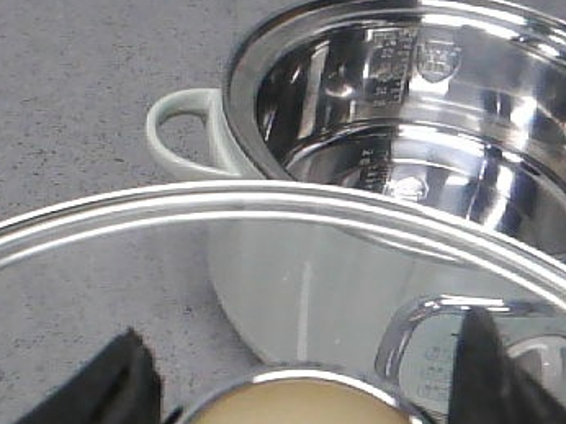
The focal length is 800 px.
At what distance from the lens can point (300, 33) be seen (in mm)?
437

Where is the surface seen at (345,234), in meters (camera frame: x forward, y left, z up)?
(0.307, -0.024, -0.009)

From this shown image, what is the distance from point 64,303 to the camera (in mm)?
451

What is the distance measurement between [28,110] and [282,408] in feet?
1.732

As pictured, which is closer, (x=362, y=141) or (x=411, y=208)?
(x=411, y=208)

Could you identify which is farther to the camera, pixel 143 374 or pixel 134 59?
pixel 134 59

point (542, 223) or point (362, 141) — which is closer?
point (542, 223)

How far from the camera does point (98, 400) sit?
0.318 feet

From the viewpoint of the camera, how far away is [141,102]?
0.606 meters

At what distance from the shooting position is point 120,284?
0.466 m

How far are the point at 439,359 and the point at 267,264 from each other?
87 mm

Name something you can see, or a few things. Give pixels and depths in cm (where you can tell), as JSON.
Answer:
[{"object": "glass lid", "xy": [288, 198]}, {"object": "pot", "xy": [452, 139], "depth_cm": 48.9}]

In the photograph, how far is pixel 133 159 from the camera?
1.818 feet

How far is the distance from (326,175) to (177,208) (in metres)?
0.273

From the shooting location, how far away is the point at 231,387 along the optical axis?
10.4 cm

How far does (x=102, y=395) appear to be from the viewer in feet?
0.321

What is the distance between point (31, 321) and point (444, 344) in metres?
0.235

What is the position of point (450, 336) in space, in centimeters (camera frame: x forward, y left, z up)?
(30.8, -6.5, -4.8)
